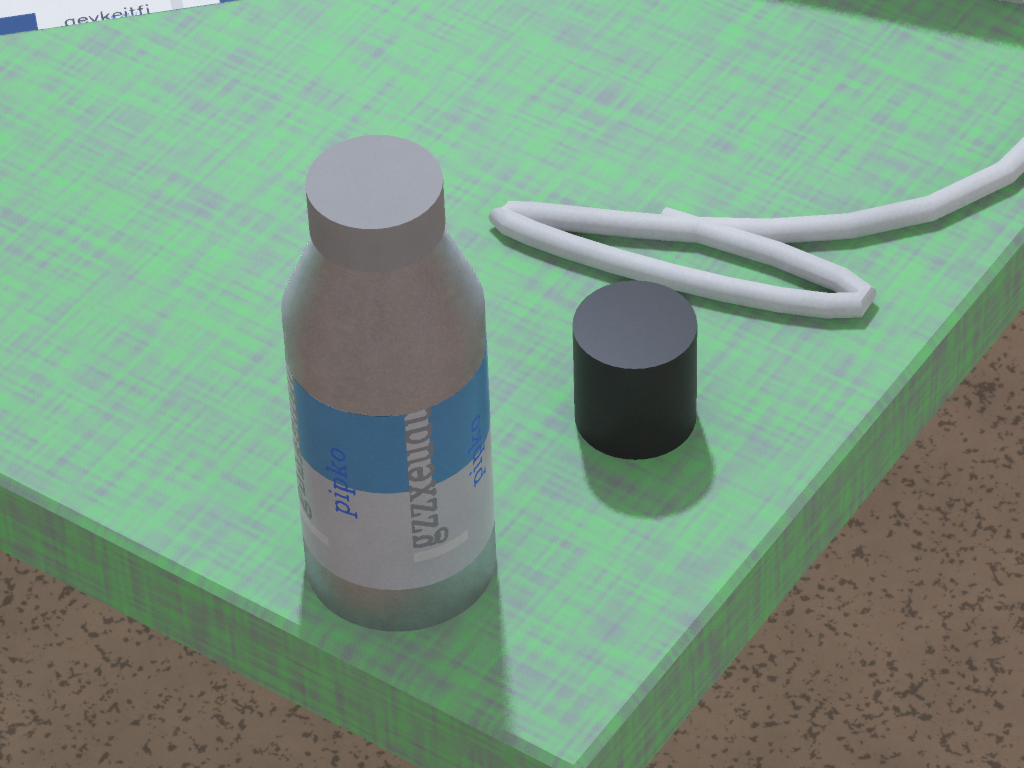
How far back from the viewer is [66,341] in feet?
3.356

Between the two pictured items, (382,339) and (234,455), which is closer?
(382,339)

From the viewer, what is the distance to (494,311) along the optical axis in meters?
1.026

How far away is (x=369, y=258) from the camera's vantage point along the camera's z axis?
87.6 centimetres

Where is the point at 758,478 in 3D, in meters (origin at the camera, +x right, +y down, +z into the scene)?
(0.060, 0.023, 0.984)

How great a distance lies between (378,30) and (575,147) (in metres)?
0.072

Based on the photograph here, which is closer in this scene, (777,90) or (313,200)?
(313,200)

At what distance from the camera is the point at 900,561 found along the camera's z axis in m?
1.841

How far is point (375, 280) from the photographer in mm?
882

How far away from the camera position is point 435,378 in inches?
35.29

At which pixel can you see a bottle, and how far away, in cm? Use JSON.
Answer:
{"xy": [389, 393], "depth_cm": 89.5}

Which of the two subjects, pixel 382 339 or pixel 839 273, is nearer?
pixel 382 339

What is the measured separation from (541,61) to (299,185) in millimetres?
79

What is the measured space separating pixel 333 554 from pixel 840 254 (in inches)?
6.86

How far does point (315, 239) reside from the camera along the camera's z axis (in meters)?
0.883

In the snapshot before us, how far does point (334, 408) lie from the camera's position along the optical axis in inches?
35.52

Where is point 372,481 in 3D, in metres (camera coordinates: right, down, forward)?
(-0.032, 0.022, 0.916)

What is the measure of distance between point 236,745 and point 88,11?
2.346 feet
